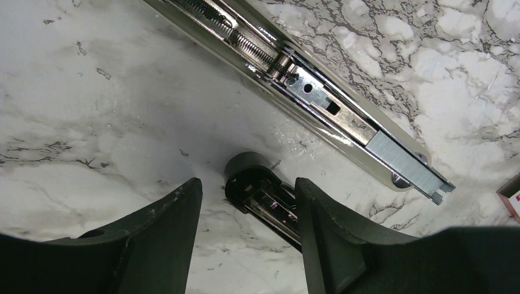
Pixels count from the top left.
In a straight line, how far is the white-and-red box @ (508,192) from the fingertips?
approx. 9 in
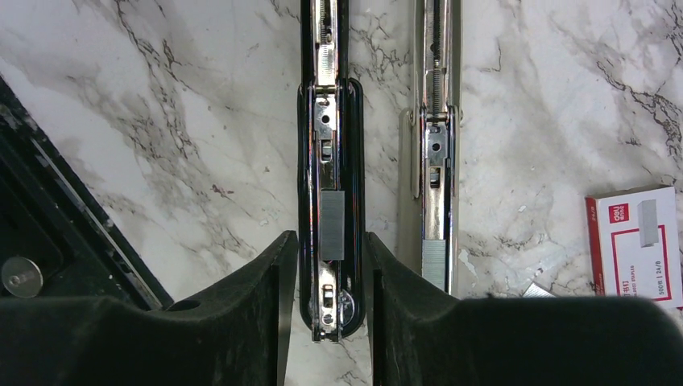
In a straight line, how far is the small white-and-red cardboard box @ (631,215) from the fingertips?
approx. 6 in
